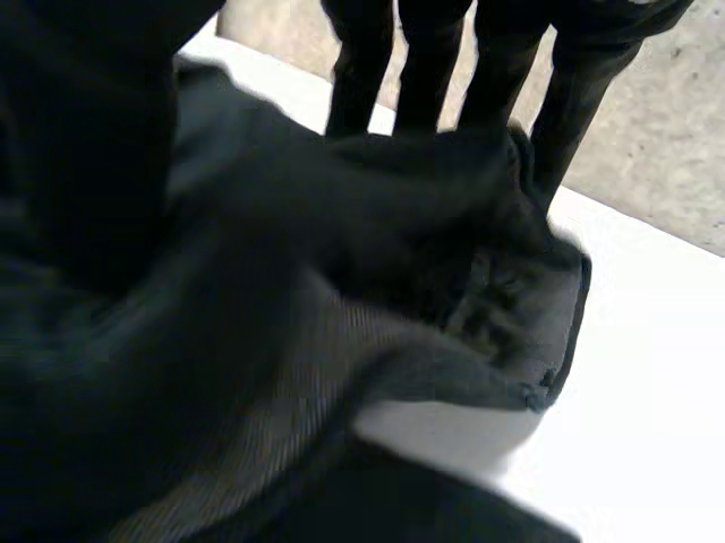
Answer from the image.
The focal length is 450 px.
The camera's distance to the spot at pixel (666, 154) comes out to 17.2in.
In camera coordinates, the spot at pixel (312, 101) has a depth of 18.6in.
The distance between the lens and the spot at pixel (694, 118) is 16.4in.
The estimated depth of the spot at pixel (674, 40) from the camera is 16.3in.
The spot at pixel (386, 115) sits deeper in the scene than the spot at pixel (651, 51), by 5.1in.
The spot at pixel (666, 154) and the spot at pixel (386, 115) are 12.0in apart.
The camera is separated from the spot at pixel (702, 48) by 15.9in.
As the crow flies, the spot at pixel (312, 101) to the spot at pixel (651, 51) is 13.3in.
